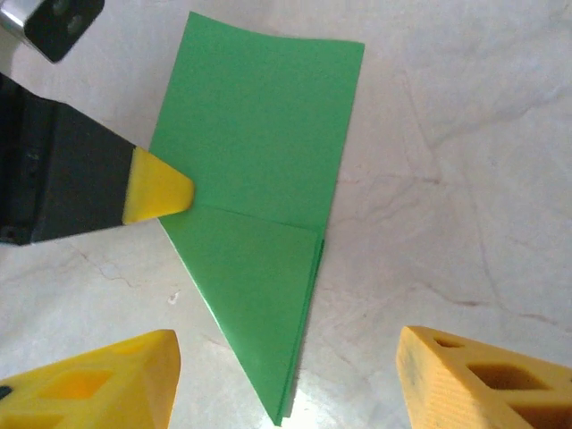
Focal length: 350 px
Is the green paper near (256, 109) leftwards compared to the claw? Yes.
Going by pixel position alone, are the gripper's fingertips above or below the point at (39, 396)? Above.
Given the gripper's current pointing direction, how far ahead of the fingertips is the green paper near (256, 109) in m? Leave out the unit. 0.135
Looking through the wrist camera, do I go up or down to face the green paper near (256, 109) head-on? up
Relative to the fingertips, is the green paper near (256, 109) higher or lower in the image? Higher.
